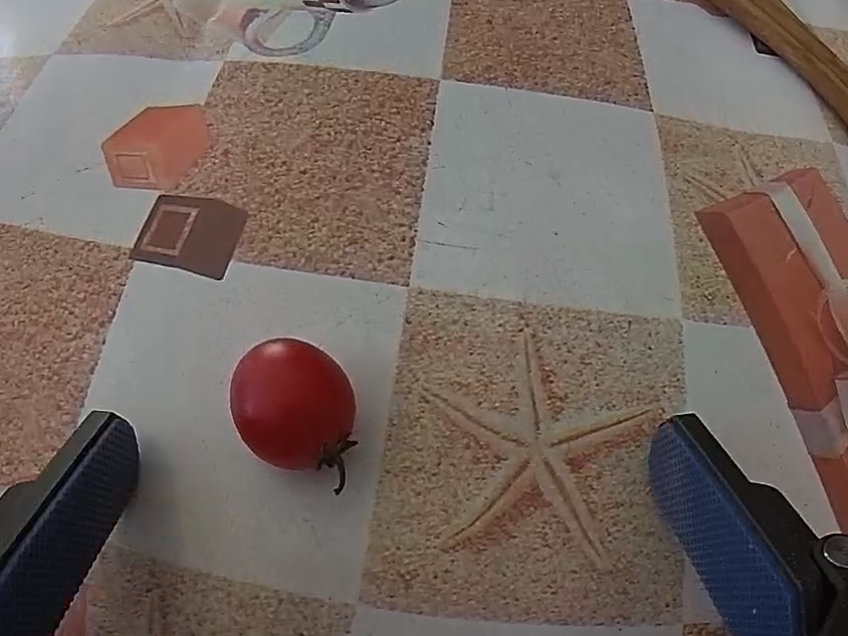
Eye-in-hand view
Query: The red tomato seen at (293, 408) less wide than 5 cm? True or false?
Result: True
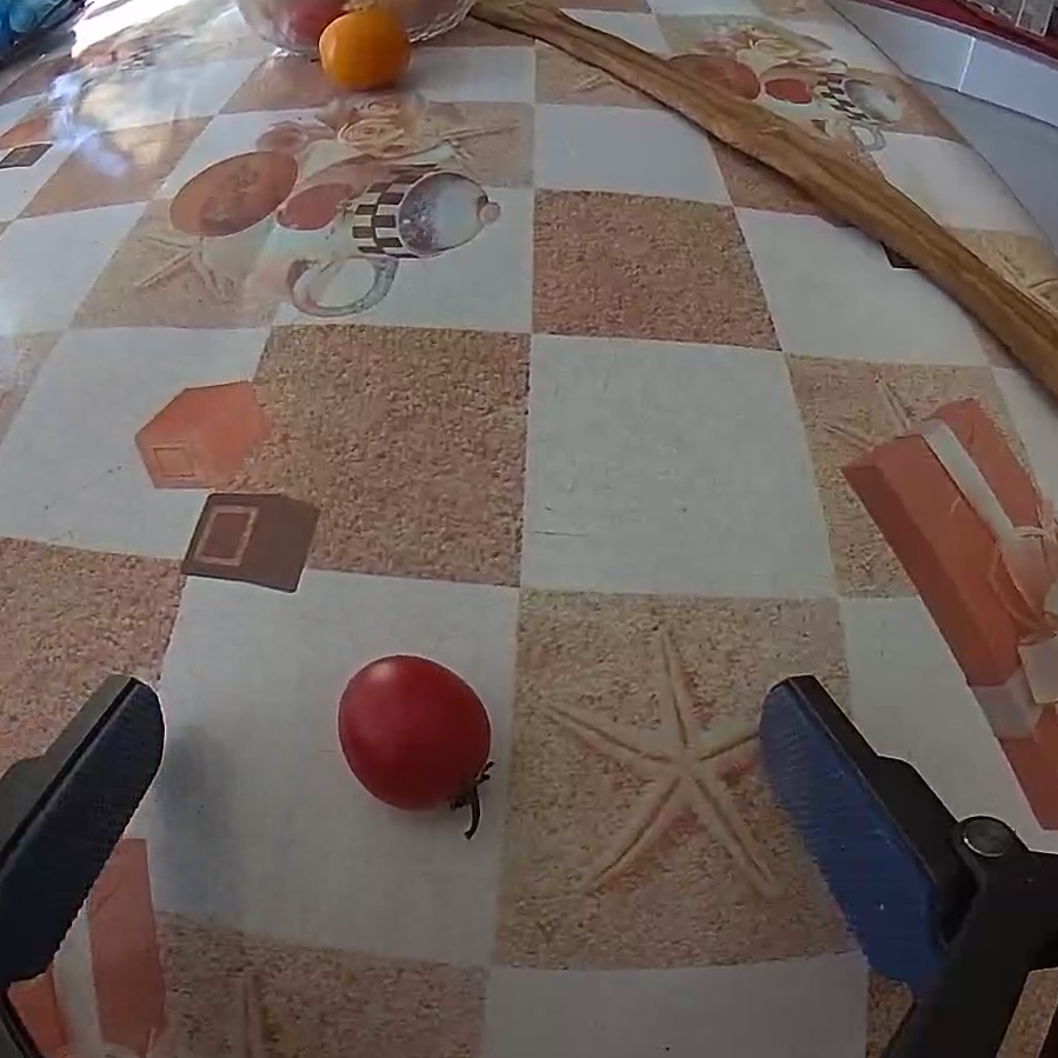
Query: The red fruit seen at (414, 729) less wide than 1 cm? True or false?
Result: False
